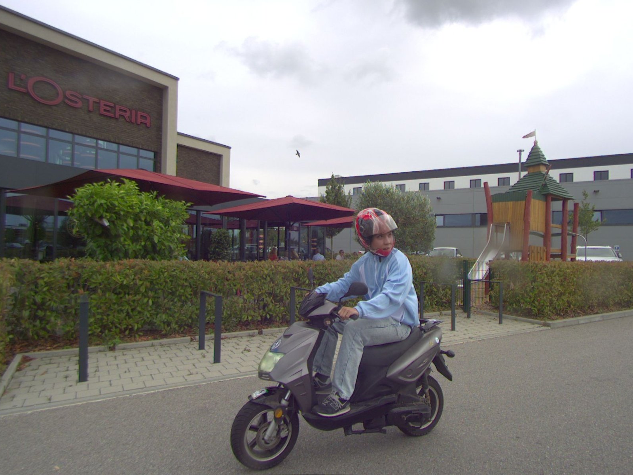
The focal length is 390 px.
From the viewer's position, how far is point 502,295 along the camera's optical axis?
28.6ft

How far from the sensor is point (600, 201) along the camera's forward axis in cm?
3092

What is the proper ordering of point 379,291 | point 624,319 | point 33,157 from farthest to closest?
point 33,157 > point 624,319 > point 379,291

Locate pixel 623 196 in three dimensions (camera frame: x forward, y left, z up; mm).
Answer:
(30248, -23671, 3050)

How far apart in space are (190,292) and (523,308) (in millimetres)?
6691

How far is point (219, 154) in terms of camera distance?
21977mm

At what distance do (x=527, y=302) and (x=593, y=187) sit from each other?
2941 cm

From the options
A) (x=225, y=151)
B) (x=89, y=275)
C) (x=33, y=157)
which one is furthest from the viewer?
(x=225, y=151)

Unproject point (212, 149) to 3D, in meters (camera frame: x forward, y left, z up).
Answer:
(21.64, 5.82, 4.71)

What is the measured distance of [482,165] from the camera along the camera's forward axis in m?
62.6

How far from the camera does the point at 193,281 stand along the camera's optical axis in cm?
610

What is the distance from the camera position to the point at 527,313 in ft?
26.0

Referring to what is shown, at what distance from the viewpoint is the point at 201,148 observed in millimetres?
21287

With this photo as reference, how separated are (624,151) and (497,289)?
61795mm

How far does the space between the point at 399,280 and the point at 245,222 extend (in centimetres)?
1907

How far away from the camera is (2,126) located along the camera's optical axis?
14512 mm

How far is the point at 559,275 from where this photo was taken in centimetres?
879

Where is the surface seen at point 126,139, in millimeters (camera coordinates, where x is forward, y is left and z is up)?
(18032, 8833, 4386)

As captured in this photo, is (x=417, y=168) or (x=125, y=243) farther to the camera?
(x=417, y=168)

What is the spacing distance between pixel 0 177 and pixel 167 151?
8.73 m

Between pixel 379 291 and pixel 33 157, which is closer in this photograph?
pixel 379 291

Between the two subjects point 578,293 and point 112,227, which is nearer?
point 112,227

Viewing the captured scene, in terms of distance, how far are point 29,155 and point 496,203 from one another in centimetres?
1475
